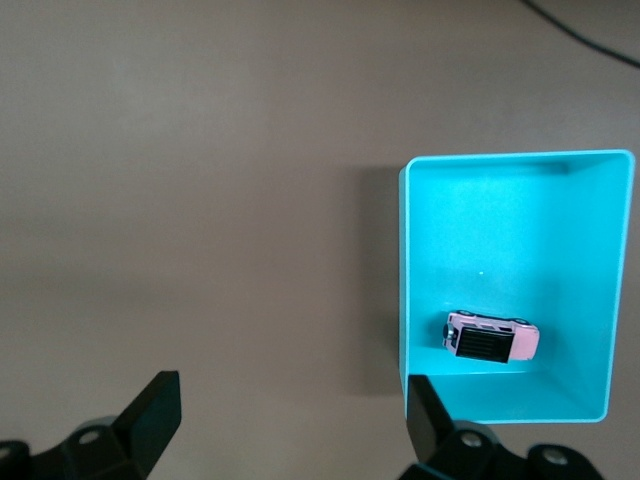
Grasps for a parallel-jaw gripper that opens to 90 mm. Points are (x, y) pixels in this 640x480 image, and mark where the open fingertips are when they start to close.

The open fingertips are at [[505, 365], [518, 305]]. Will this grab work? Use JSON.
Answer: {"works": true}

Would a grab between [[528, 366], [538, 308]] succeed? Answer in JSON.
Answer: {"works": false, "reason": "slips"}

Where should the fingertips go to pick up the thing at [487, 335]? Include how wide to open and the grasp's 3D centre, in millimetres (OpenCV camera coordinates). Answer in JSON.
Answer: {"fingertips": [[480, 366], [494, 305]], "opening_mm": 90, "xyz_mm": [223, 129, 521]}

